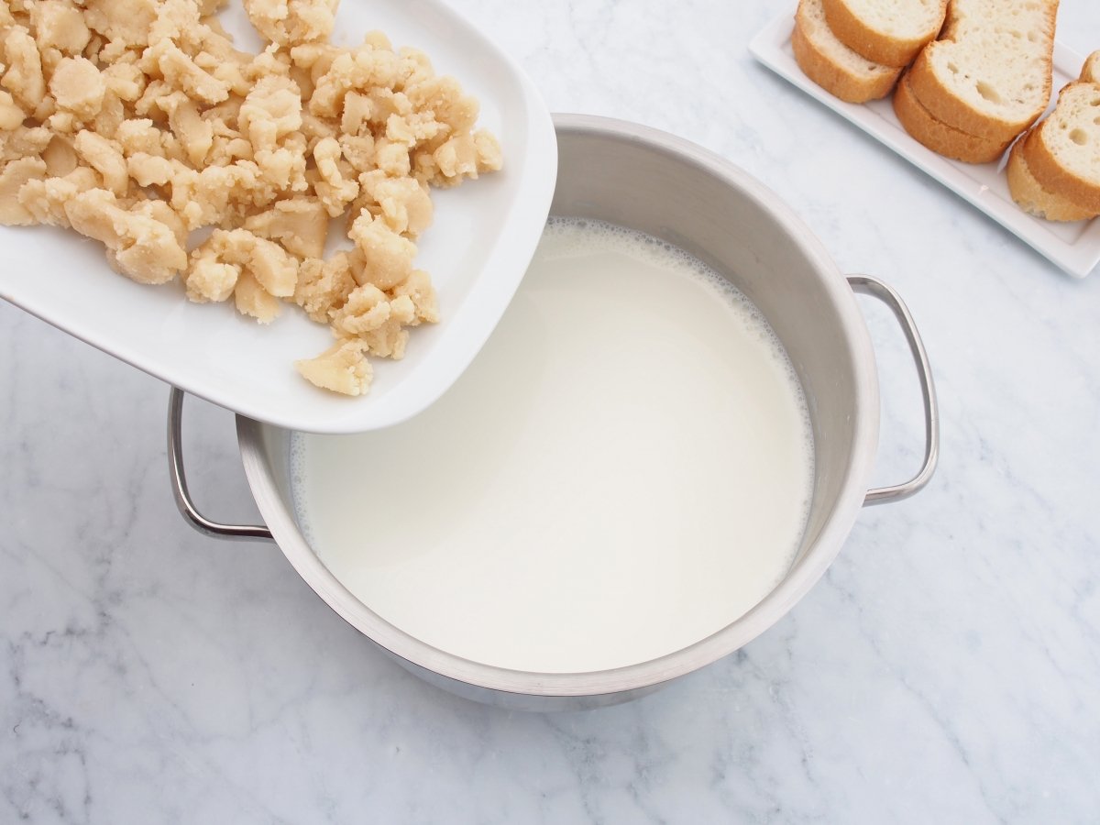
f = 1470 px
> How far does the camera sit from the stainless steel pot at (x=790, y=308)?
610 mm
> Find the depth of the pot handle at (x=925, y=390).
564 mm
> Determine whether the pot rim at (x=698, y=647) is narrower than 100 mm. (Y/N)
N
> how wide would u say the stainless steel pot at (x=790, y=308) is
236 mm
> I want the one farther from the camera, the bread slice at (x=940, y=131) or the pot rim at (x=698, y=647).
The bread slice
